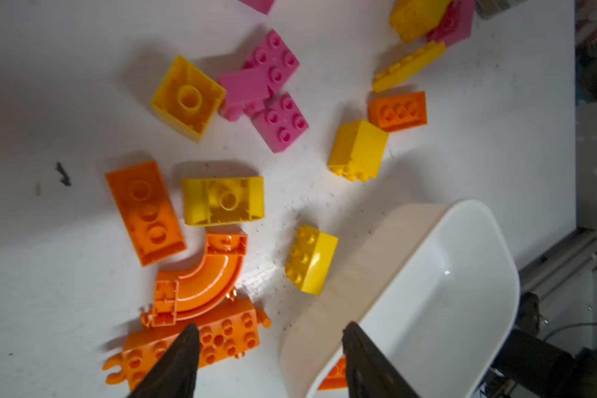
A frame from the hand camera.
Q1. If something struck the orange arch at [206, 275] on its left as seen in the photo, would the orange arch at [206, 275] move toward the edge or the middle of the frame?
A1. the middle

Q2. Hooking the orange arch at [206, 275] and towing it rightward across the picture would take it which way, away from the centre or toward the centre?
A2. toward the centre

